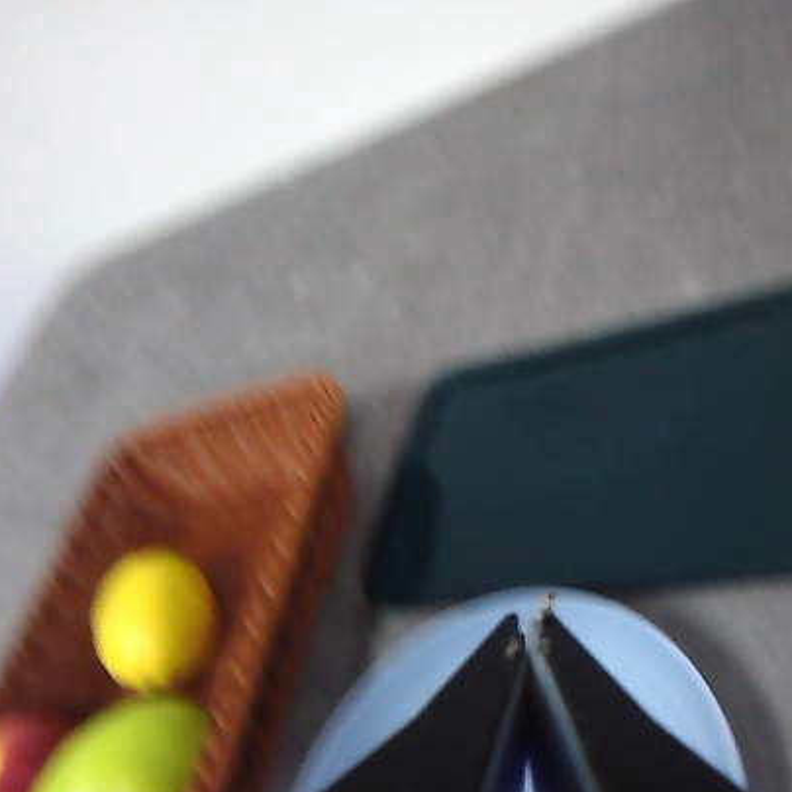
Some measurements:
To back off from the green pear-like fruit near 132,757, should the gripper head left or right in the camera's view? right
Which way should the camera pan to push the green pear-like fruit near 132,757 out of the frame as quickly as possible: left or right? right
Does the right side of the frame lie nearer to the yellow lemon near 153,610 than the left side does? no
